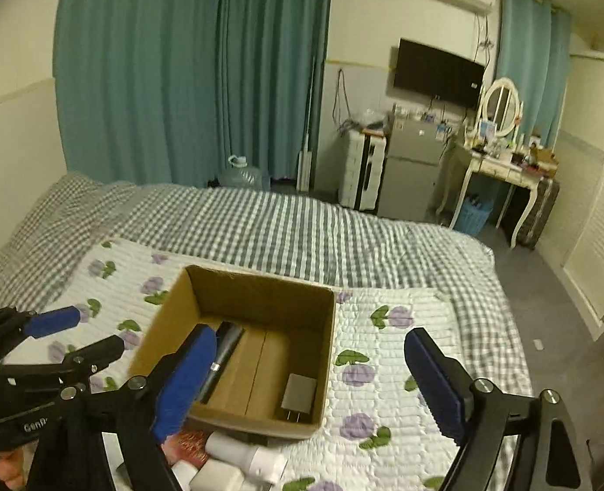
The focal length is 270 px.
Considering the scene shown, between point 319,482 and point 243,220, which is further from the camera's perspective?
point 243,220

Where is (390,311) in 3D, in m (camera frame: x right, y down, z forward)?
(0.152, 0.114, 0.437)

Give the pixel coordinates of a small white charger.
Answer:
(298, 394)

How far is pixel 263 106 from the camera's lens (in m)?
2.090

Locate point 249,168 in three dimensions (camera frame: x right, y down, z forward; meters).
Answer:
(-0.361, -0.531, 1.777)

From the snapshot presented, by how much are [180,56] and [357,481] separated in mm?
2152

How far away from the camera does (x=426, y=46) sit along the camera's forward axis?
1.477 metres

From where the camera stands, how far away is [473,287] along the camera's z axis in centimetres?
45.0

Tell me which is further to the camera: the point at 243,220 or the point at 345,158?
the point at 345,158

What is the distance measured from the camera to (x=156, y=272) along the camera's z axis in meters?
0.477

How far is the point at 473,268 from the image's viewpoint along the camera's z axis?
52.2 cm

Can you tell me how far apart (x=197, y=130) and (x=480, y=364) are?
2.229m

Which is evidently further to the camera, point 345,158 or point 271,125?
point 271,125

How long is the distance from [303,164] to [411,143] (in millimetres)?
984

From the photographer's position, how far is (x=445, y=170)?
1.996 m

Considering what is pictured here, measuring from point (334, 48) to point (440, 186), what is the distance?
1.477 meters

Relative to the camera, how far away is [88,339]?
0.348 meters

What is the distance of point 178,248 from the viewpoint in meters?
0.529
